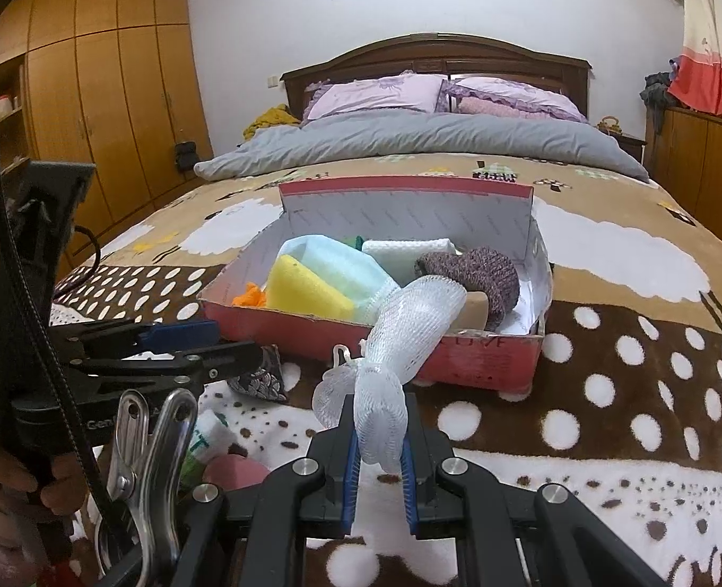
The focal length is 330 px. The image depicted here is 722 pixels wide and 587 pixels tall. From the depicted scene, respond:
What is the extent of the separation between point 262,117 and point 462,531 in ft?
8.169

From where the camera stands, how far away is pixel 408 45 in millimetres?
1689

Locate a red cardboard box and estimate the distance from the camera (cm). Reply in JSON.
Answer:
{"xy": [467, 356], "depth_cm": 18.7}

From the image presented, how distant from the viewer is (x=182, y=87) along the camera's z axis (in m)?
2.037

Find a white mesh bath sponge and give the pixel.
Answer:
(409, 325)

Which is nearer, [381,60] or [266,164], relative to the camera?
[266,164]

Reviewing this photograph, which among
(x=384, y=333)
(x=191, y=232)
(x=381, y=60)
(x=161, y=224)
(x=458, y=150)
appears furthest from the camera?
(x=381, y=60)

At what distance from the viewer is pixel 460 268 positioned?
22.5 cm

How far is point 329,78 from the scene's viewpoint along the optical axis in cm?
196.8

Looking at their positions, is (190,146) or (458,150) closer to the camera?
(458,150)

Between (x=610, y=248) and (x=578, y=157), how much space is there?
0.645 m

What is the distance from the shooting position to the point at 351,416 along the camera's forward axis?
100 millimetres

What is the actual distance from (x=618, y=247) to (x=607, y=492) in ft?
1.116

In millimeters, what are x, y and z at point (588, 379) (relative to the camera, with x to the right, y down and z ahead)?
(161, 58, 185)

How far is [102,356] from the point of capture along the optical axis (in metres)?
0.147

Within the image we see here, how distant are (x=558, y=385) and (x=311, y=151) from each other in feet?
3.508

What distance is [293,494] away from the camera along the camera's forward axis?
0.064m

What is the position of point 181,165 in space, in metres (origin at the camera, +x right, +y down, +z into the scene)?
(-1.452, -1.054, 2.210)

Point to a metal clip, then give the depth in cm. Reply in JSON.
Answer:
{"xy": [149, 473], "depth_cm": 6.0}

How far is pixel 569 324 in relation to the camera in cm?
22.8
